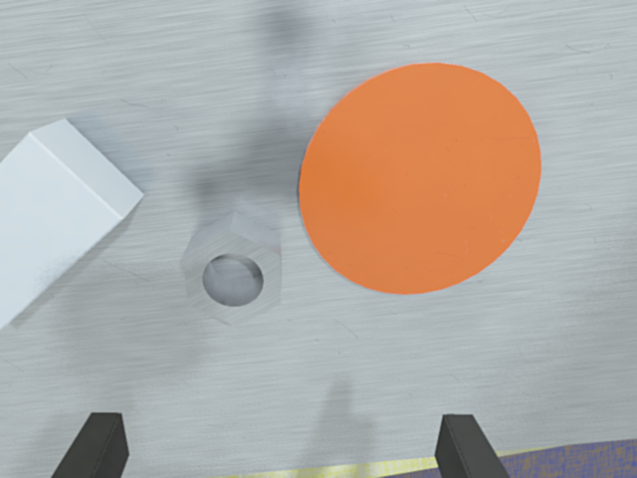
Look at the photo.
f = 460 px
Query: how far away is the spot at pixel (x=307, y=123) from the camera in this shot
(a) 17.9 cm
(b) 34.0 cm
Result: a
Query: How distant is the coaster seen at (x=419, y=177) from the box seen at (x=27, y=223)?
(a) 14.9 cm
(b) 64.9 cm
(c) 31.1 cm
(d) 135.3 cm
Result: a
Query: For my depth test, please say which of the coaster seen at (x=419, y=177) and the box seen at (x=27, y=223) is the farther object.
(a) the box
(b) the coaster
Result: b
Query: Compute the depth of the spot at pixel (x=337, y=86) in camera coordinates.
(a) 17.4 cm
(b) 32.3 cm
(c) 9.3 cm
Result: a
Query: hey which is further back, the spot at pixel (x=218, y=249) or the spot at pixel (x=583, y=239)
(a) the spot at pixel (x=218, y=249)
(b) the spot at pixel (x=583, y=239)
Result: b
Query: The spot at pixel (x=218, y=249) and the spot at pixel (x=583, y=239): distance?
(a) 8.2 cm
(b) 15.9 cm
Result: b
